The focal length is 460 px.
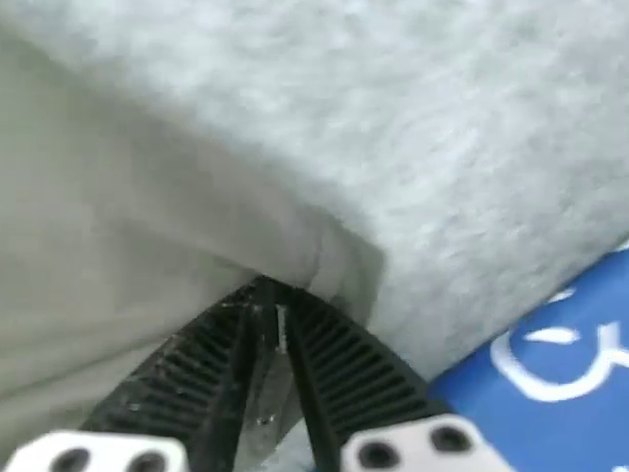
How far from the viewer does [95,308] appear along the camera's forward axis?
114mm

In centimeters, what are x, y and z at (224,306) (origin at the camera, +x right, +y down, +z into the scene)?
(-2.2, 1.7, 11.5)

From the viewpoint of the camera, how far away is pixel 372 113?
10.8 centimetres

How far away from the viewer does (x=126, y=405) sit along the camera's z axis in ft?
0.281

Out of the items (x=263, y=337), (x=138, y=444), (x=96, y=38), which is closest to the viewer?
(x=138, y=444)

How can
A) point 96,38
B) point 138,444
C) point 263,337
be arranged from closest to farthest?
point 138,444
point 96,38
point 263,337

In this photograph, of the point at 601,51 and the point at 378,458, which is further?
the point at 601,51

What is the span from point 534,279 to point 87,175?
0.116 metres

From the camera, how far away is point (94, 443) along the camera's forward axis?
2.94 inches

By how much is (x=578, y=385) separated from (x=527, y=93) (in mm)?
72

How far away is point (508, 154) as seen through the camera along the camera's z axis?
0.115 meters

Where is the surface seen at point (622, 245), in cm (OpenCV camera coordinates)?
(8.2, 0.3, 12.6)

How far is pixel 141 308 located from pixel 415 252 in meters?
0.071

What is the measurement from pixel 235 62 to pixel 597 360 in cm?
11.1

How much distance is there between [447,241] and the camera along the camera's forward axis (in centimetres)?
12.1

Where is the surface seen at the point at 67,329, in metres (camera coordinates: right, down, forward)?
(-0.061, 0.023, 0.114)

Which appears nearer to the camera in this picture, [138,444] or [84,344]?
[138,444]

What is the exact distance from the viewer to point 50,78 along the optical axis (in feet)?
0.315

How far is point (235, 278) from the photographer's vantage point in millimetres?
119

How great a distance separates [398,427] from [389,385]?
14mm

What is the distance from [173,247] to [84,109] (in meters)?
0.036

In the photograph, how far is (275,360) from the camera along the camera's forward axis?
12.3 cm

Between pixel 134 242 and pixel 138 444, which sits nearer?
pixel 138 444
